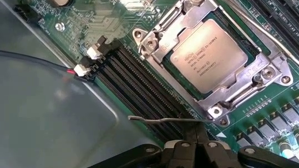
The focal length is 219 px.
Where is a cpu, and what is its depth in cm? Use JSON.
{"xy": [208, 62], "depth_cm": 15.2}
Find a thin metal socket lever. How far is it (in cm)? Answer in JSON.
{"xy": [155, 121], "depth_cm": 18.6}
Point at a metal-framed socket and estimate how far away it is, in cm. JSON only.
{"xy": [261, 74], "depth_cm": 14.8}
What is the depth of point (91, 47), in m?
0.160
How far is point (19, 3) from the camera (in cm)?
18.5
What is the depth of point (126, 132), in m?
0.186
